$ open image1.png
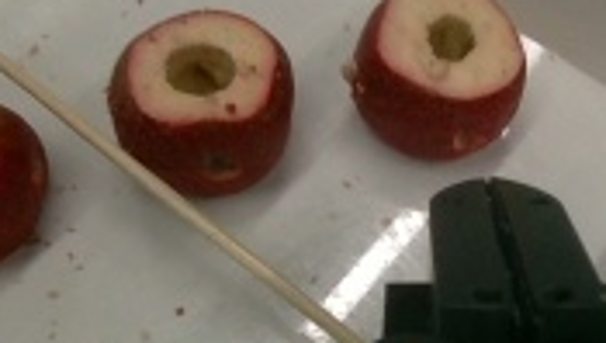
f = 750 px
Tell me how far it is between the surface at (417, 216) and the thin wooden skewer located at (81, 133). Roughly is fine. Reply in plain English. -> Looks like 59 millimeters.
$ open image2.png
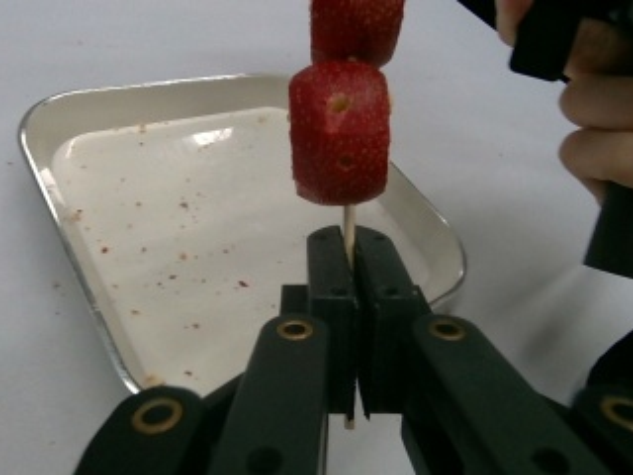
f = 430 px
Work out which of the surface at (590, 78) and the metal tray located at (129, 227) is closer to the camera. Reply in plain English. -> That's the surface at (590, 78).
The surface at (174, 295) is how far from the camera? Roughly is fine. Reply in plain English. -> I'd say 151 millimeters.
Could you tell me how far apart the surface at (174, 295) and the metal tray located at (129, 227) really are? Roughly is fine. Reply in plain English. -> roughly 35 millimeters
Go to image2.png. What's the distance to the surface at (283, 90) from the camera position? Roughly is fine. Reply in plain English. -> 239 millimeters from the camera.
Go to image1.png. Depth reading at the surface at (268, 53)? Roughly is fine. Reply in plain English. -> It's about 127 millimeters away.
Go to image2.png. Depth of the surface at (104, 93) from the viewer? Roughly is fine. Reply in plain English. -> Its depth is about 182 millimeters.
